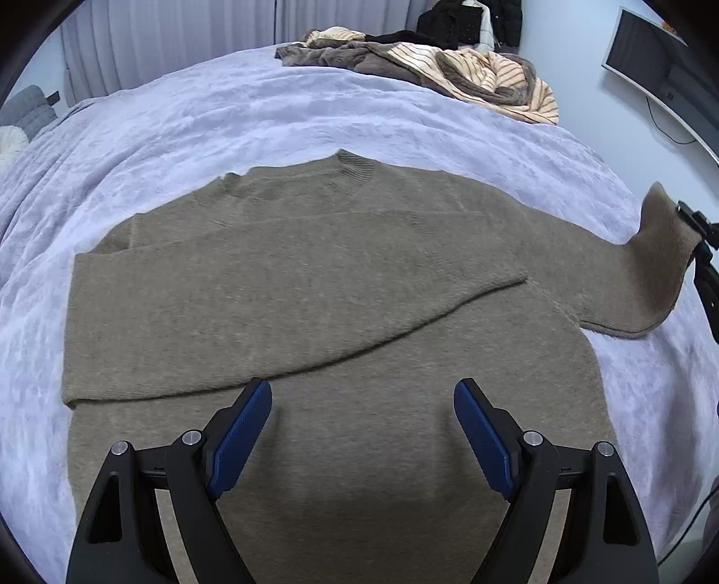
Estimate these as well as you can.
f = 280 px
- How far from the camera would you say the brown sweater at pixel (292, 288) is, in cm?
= 17.8
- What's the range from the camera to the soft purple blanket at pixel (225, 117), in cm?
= 29.9
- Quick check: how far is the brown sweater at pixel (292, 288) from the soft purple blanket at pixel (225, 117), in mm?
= 329
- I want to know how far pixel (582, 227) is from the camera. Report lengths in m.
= 0.243
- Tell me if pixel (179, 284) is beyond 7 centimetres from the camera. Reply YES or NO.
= YES
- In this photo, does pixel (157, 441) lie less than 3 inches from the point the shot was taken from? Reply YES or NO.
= NO
